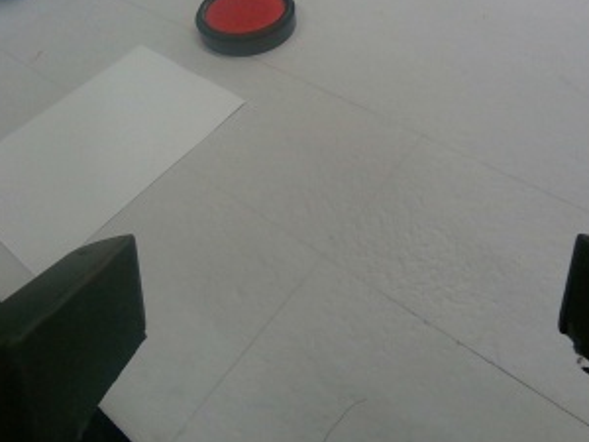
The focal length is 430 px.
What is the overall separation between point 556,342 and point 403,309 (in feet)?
0.202

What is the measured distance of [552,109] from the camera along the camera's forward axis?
9.18 inches

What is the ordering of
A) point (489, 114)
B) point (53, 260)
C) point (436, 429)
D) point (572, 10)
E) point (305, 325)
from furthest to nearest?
point (572, 10) → point (489, 114) → point (53, 260) → point (305, 325) → point (436, 429)

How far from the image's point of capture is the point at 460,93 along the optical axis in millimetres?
247

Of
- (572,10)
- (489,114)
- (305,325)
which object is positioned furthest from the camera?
(572,10)

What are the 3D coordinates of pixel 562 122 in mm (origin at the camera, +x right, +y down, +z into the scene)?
(147, -54, 227)

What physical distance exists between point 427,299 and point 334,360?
0.048 m

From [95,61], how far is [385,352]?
0.270 meters

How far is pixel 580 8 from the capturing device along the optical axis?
27.8cm

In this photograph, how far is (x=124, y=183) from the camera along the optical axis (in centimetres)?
23.7

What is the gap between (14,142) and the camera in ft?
0.865

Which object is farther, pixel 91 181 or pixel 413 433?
pixel 91 181

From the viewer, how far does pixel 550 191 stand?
0.673ft

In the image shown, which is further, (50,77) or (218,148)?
(50,77)

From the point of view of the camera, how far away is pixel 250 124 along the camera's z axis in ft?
0.823

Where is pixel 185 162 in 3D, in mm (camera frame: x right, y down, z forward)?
(-60, -33, 240)

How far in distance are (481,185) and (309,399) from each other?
13.3 cm

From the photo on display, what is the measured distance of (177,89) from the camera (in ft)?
0.900

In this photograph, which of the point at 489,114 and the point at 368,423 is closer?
the point at 368,423

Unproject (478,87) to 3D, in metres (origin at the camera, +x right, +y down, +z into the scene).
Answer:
(0.109, -0.079, 0.249)

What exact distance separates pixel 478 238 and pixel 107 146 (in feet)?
0.689

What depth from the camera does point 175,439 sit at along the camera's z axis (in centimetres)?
16.5

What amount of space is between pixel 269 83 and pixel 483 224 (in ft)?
0.505
